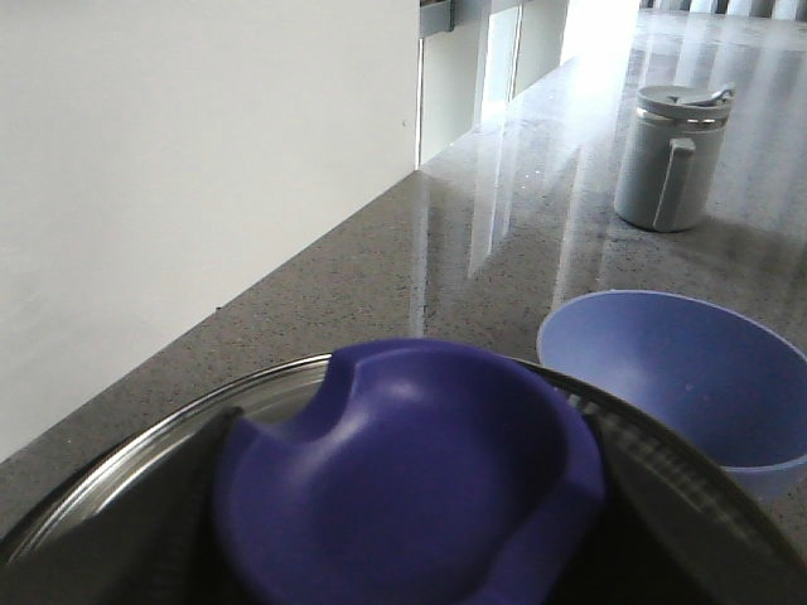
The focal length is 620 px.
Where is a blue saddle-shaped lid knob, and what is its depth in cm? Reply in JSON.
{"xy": [435, 478], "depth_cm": 9.8}
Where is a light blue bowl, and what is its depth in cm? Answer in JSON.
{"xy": [710, 372], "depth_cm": 39.3}
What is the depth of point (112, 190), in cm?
36.5
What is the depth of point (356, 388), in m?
0.105
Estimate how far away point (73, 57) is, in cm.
32.3
